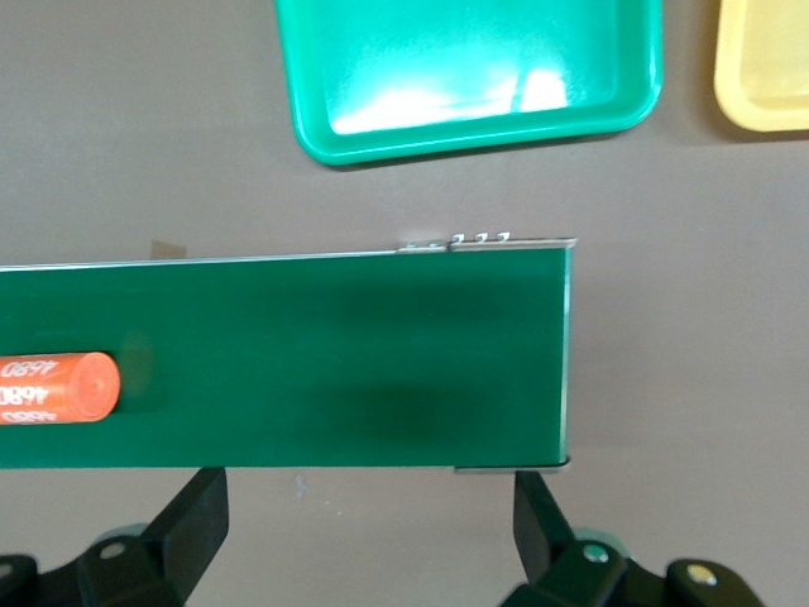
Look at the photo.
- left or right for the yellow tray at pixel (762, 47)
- right
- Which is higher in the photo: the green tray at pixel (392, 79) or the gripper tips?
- the green tray at pixel (392, 79)
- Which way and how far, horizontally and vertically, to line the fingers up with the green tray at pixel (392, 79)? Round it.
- right 0.00 metres / up 0.20 metres
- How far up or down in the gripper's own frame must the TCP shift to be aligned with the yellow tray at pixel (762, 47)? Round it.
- up 0.22 metres
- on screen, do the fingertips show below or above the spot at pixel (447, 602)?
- above
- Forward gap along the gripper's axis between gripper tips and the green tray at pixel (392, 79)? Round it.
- around 0.22 metres
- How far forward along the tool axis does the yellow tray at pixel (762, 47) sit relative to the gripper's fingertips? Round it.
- around 0.19 metres
